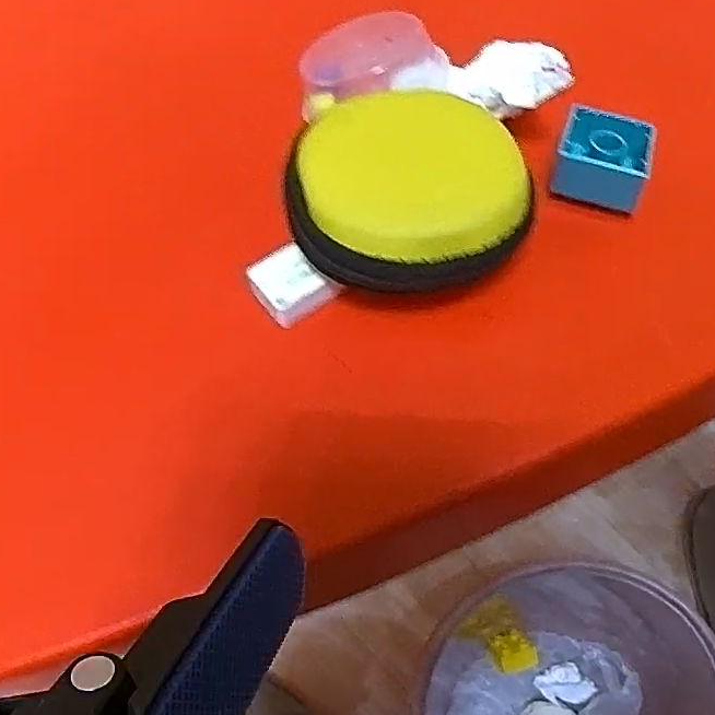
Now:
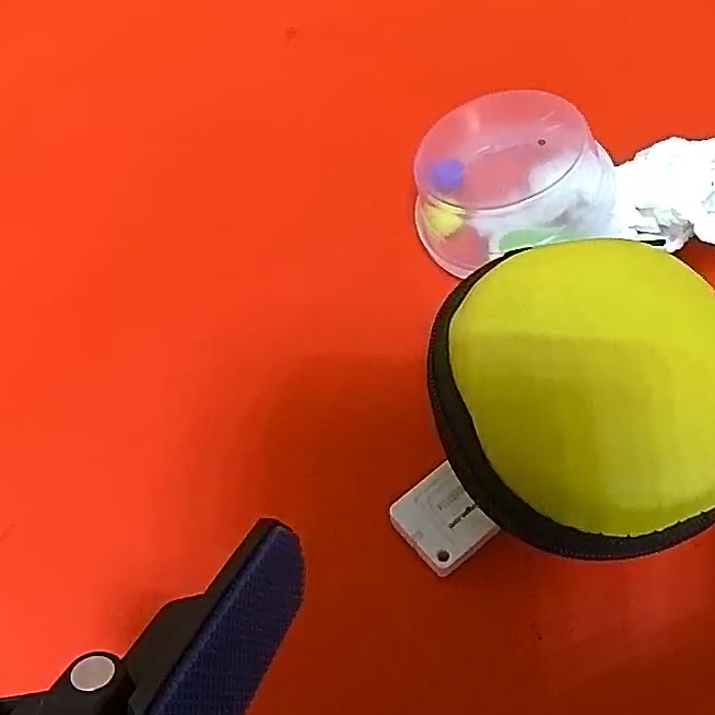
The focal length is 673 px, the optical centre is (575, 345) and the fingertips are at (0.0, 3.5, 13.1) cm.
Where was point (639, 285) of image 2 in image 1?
[433, 112]
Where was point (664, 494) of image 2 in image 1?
[435, 231]
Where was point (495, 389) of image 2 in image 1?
[322, 175]
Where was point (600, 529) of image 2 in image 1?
[384, 255]
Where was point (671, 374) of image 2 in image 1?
[451, 162]
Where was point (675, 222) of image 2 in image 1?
[493, 97]
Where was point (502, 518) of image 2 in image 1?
[319, 257]
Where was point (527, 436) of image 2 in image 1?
[340, 202]
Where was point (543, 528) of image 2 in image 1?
[345, 258]
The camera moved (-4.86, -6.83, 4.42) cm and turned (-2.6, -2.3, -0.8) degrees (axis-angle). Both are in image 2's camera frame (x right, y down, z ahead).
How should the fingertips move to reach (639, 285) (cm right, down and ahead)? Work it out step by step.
Match in image 1: (433, 112)
Lens distortion: too large to triangulate
Estimated depth ≈ 15.5 cm
Right of the camera = (x - centre x) × depth / focal length = (639 - 575) × 15.5 / 673 = 1.5 cm
Down from the camera = (y - centre y) × depth / focal length = (285 - 345) × 15.5 / 673 = -1.4 cm
From the fingertips = (right, down, depth) - fingertips = (1.5, -1.4, 15.5) - (0.0, 3.5, 13.1) = (1.5, -4.9, 2.4) cm
Would closing now pinch that exact spot? no
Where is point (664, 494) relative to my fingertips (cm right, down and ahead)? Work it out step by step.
Match in image 1: (435, 231)
Lens distortion: small
Corrected for the turn = (435, 231) rotated by (2.6, 2.3, 0.8) degrees = (464, 199)
Shift in y = 199 - 494 = -295 px
Pixels from centre = 199 - 345 = -146 px
Depth = (focal length × move down - pixels from centre × move ahead) / shift = (673 × (-6.83) - (-146) × 4.42) / (-295) = (-4596.59 - (-645.32)) / (-295) = -3951.27 / (-295) = 13.4 cm
Right of the camera = (x - centre x) × depth / focal length = (664 - 575) × 13.4 / 673 = 1.8 cm
Down from the camera = (y - centre y) × depth / focal length = (494 - 345) × 13.4 / 673 = 3.0 cm
From the fingertips = (right, down, depth) - fingertips = (1.8, 3.0, 13.4) - (0.0, 3.5, 13.1) = (1.8, -0.5, 0.3) cm
Would closing now pinch that exact spot? yes
